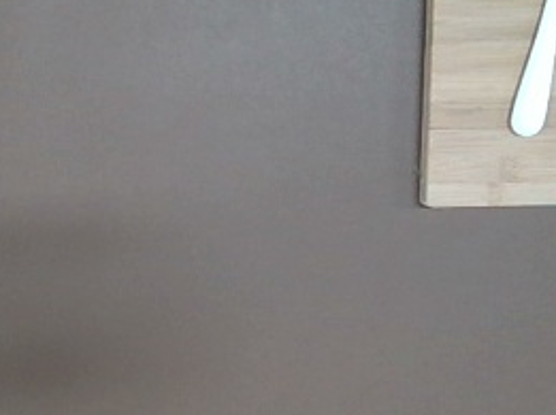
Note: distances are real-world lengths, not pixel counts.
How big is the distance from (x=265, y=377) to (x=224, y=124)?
19.2cm

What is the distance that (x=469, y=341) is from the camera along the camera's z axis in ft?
2.100

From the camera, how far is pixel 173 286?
60.6cm

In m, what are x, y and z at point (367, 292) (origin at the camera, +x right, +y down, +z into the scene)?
(0.064, 0.064, 0.626)

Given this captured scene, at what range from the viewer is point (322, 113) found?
0.606 metres

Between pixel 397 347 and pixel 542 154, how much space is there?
0.170 metres

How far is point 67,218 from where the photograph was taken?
0.591 metres

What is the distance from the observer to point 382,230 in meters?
0.622

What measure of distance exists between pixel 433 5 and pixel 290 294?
0.223m

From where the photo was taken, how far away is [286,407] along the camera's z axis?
628 mm

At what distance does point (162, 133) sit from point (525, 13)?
25.8 cm

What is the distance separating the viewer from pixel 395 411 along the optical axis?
0.640 metres

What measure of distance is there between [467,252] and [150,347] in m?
0.244

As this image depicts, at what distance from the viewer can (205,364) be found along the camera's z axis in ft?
2.023

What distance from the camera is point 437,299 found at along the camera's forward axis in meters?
0.633

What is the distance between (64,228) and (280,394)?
0.205m

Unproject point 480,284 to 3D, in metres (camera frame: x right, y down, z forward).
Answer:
(0.146, 0.058, 0.636)

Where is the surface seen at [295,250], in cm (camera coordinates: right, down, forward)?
(1.1, 3.2, 61.5)
